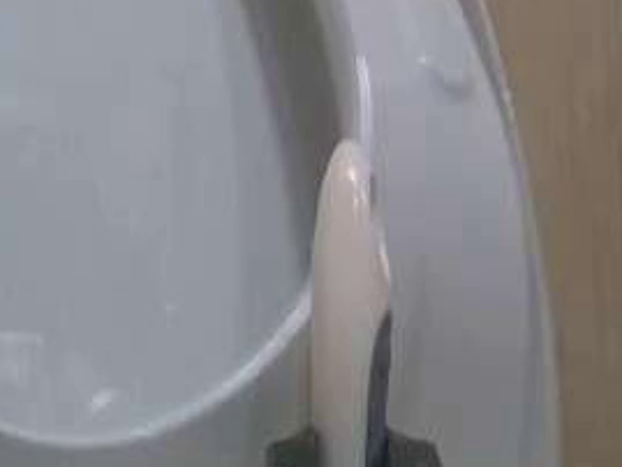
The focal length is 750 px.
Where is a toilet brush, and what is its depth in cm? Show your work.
Position in the image: (345, 285)
Endpoints: (310, 343), (386, 345)
Size in the image = √((386 − 310)² + (345 − 343)²) = 76 px
Actual size ≈ 1.9 cm
Depth = focal length × actual size ÷ size in the image = 750 × 1.9 ÷ 76 = 18.8 cm
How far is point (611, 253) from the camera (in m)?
0.657
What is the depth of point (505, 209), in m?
0.303
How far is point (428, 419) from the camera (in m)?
0.251
